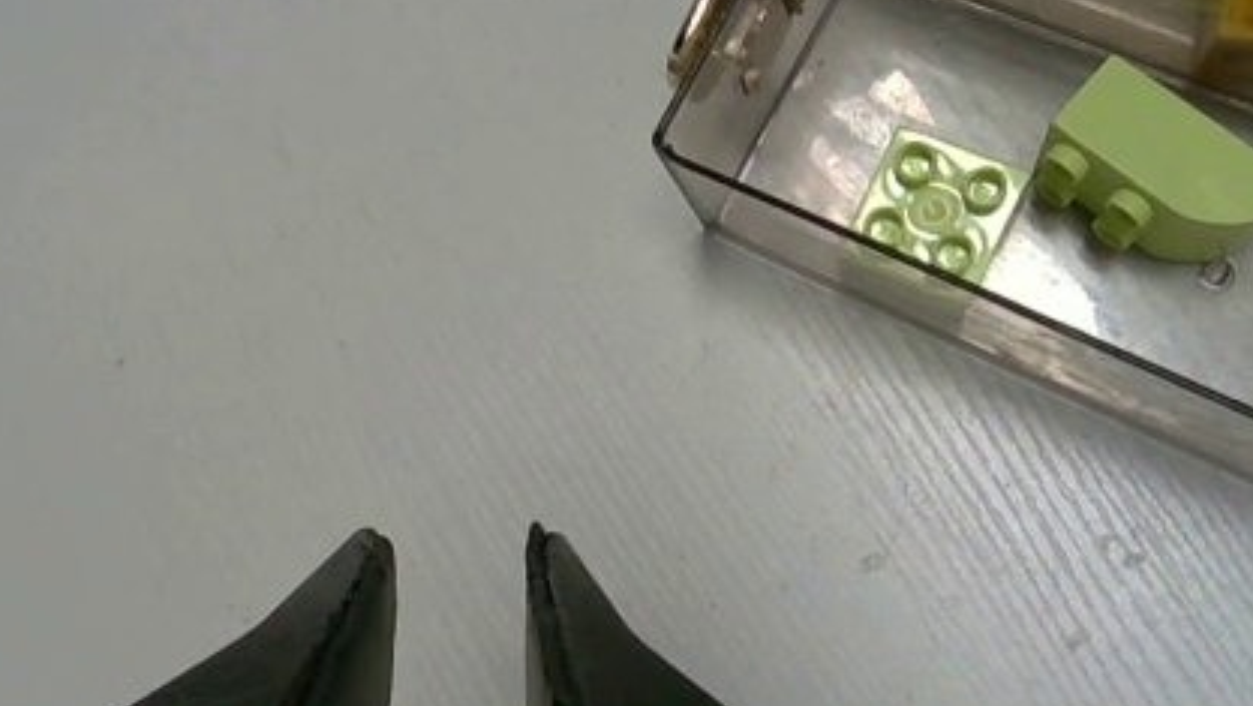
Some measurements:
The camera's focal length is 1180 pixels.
[request] If the image were mistakenly rotated 180 degrees, which side of centre would the square studded plate at <938, 202> land on, left or right?
[reply] Left.
[request] Which way, right or left, should you tell someone standing behind the camera and facing the same way to turn so the square studded plate at <938, 202> is straight ahead?
[reply] Right.
